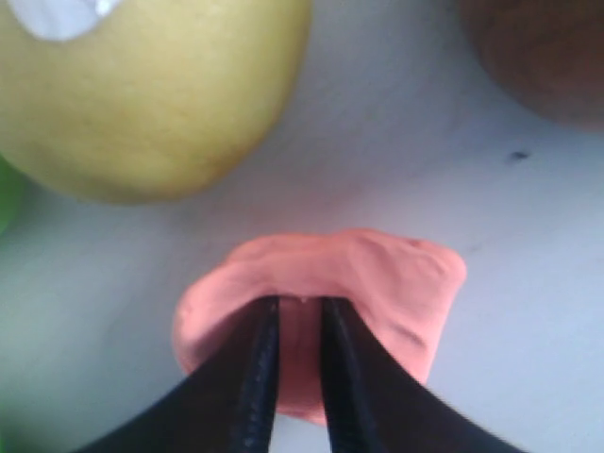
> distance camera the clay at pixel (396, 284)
4.2 inches
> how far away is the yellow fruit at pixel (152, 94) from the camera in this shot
2.7 inches
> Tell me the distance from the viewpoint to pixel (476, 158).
5.1 inches
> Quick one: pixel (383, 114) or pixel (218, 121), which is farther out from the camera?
Pixel (383, 114)
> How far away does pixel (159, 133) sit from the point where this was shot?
2.9 inches
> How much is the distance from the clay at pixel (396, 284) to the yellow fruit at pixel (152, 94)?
2.7 inches
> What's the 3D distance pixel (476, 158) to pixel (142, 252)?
3.8 inches
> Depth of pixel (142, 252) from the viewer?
5.3 inches
